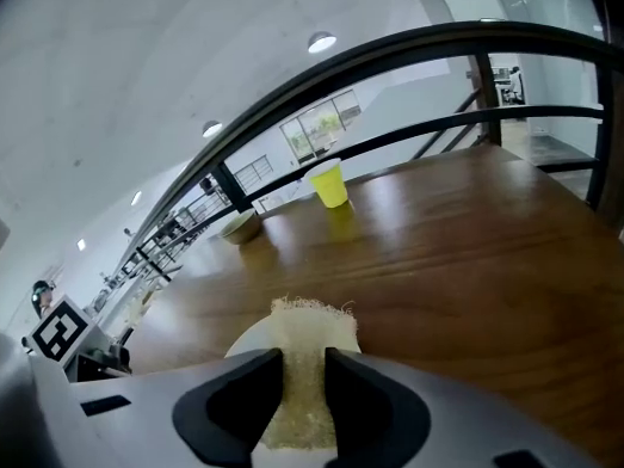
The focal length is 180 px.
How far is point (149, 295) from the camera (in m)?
1.051
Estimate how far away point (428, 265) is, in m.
0.159
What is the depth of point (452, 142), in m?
1.316
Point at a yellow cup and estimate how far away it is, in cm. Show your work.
Position in the image: (332, 183)
Endpoints: (314, 190), (342, 180)
Size in the image = √((342 - 314)² + (190 - 180)²) = 30 px
Actual size ≈ 5.5 cm
Depth = focal length × actual size / size in the image = 180 × 5.5 / 30 = 33.0 cm
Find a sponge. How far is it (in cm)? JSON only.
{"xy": [307, 352], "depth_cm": 10.4}
